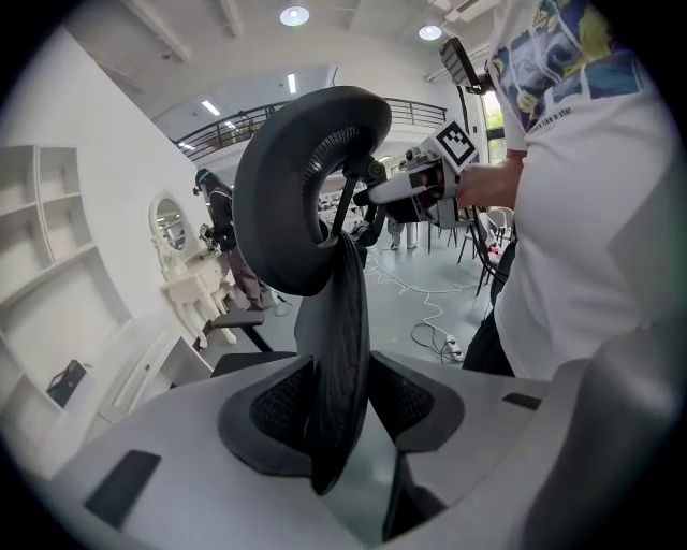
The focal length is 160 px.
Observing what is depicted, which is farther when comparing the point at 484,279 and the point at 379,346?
the point at 484,279

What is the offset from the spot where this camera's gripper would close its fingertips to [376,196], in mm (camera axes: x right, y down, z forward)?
(38, -156, 89)

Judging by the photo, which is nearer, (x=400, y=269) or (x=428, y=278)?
(x=428, y=278)

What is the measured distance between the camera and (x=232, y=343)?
133.0 cm

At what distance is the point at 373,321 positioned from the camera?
139.2 centimetres

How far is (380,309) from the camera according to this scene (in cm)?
150.9

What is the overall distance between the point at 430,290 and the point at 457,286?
1.103 feet

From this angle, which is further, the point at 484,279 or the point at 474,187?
the point at 484,279

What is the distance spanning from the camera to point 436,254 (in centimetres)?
234.0

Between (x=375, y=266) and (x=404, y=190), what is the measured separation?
2.160 m

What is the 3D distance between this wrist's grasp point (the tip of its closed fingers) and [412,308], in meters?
1.508

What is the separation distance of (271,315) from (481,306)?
2171 millimetres

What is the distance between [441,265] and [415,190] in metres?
2.227

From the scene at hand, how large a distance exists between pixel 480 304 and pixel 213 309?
245.2 centimetres

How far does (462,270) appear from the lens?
5.975 ft

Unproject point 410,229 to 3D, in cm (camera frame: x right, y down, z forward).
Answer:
(128.2, -81.6, 279.5)

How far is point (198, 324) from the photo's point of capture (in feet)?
4.289

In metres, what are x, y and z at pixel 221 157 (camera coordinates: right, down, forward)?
(-2.744, -2.673, 2.725)

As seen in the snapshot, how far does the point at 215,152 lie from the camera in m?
2.615

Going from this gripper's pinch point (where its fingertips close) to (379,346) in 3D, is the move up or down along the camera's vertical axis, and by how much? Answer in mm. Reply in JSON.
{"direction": "down", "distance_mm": 502}

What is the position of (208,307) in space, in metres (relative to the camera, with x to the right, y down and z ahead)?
(-1.132, 0.295, 1.142)

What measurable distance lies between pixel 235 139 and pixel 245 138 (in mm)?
246

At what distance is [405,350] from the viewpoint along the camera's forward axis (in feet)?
3.501

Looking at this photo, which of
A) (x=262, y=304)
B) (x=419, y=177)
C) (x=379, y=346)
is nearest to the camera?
(x=419, y=177)

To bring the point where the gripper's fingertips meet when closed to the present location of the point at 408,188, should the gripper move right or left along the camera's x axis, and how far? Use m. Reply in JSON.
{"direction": "right", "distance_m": 0.081}

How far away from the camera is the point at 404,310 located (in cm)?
143.0

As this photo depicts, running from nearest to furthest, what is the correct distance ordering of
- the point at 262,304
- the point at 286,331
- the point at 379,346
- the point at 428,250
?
the point at 379,346 < the point at 286,331 < the point at 262,304 < the point at 428,250
